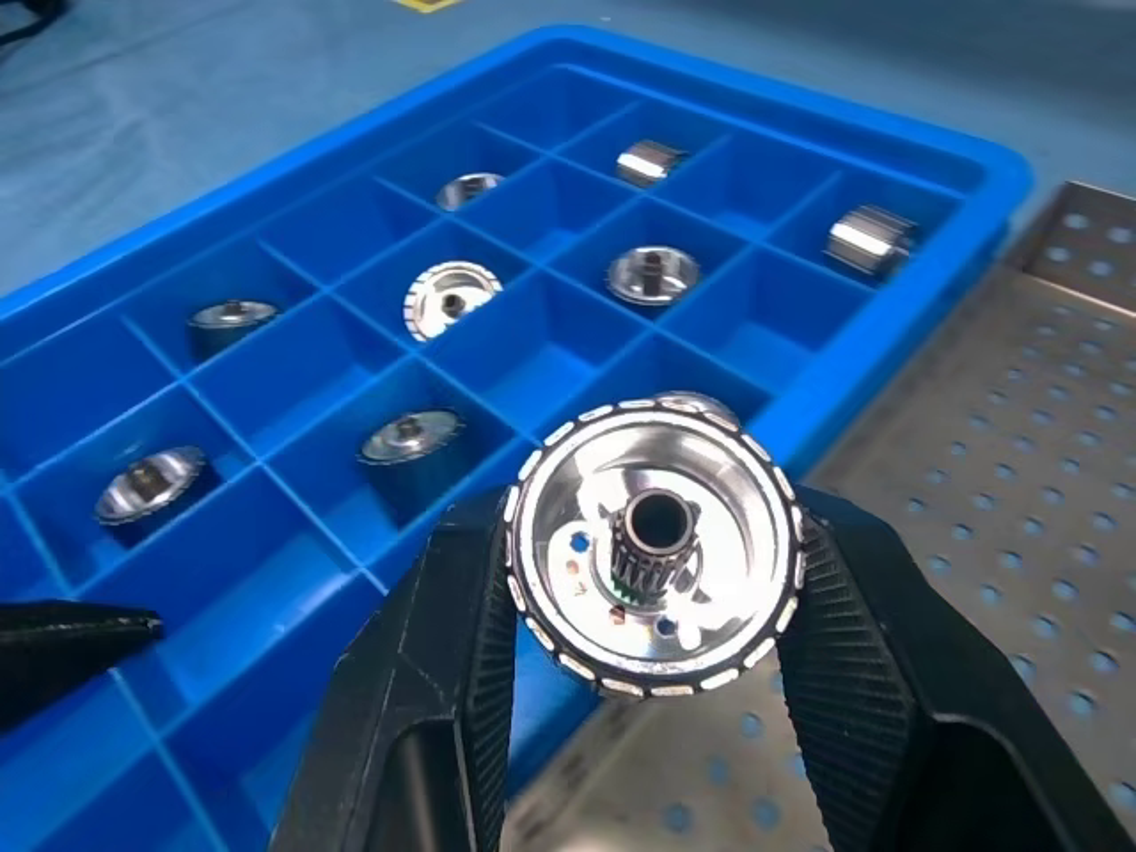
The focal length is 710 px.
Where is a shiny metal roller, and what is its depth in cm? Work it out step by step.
Pixel: (650, 544)
Edges: (643, 400), (665, 695)
Span in pixels = √((665 - 643)² + (695 - 400)²) = 296 px
Physical span ≈ 3.6 cm
Distance = focal length · physical span / span in pixels = 710 · 3.6 / 296 = 8.6 cm
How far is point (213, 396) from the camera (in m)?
0.241
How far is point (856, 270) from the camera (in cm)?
27.1
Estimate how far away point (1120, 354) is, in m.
0.265
